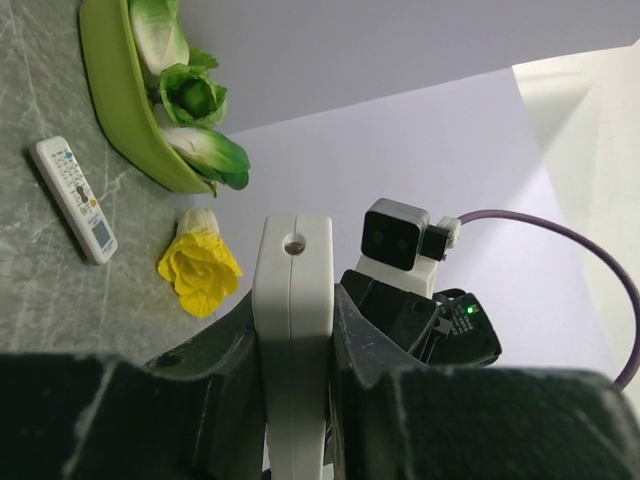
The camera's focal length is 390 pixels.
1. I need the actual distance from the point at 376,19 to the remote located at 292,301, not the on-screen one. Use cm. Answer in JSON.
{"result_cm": 83.0}
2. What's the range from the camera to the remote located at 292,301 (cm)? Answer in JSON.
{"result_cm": 9.0}
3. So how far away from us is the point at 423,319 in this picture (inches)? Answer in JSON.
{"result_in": 9.5}
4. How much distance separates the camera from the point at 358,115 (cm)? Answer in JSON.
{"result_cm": 101.4}
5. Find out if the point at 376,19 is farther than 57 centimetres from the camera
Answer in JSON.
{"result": true}
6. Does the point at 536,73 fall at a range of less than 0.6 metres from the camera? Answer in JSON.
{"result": false}
